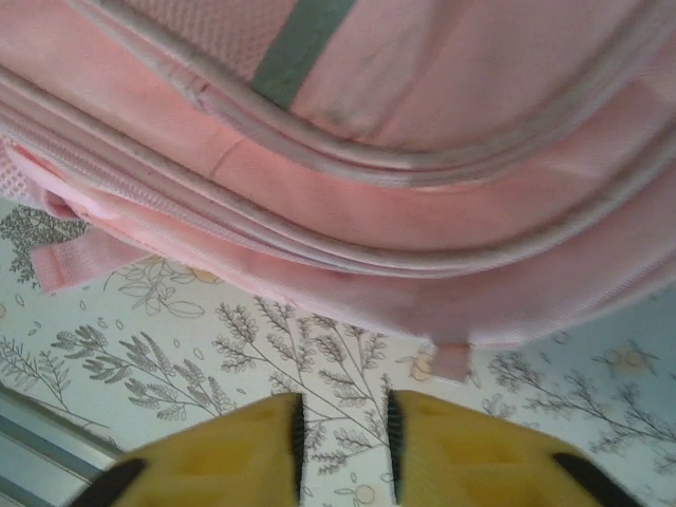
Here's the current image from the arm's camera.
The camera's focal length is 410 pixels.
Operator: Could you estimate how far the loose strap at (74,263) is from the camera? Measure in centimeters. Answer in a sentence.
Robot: Seen from the camera, the loose strap at (74,263) lies at a depth of 22.5 cm.
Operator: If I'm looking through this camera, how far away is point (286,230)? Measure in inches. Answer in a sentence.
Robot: Relative to the camera, point (286,230) sits at a depth of 4.3 in.
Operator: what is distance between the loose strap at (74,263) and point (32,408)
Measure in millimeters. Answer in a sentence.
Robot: Measured in 3D, the distance from the loose strap at (74,263) to point (32,408) is 83 mm.
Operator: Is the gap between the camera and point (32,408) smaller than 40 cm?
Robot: Yes.
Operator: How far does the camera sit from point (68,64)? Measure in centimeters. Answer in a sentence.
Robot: From the lens, point (68,64) is about 11.6 cm away.
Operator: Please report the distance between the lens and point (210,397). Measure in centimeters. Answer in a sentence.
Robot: Measured from the camera, point (210,397) is 20.9 cm away.
